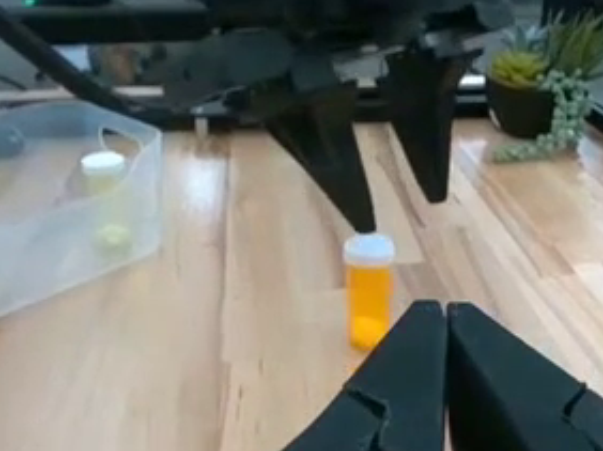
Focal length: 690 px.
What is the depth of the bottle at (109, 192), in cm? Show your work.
Real span ≈ 6.4 cm
Endpoints: (101, 153), (121, 247)
Apparent span = √((121 − 101)² + (247 − 153)²) = 96 px
Distance = focal length × real span ÷ apparent span = 690 × 6.4 ÷ 96 = 46.0 cm
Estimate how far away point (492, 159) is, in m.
0.66
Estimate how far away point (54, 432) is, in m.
0.32
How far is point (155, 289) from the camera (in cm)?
43.5
